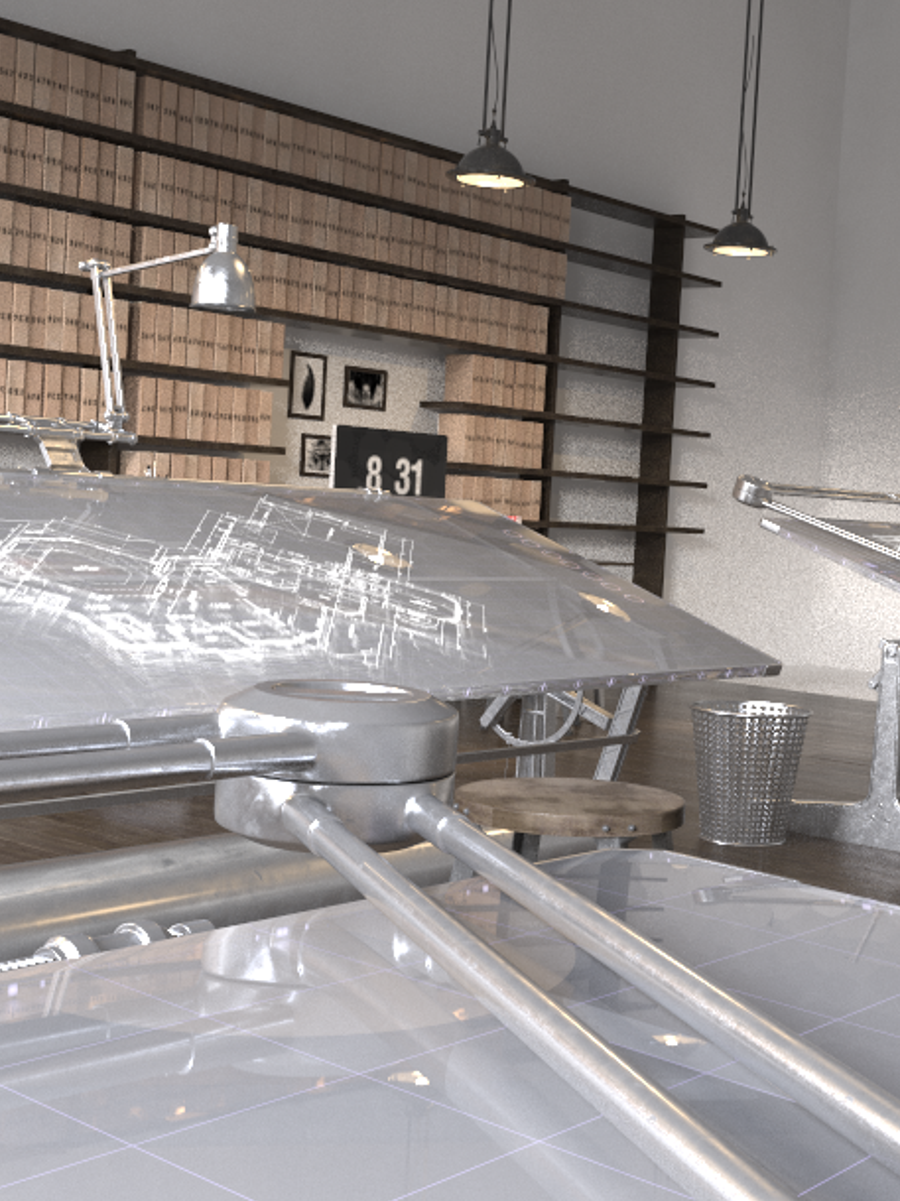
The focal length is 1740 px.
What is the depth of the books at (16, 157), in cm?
604.5
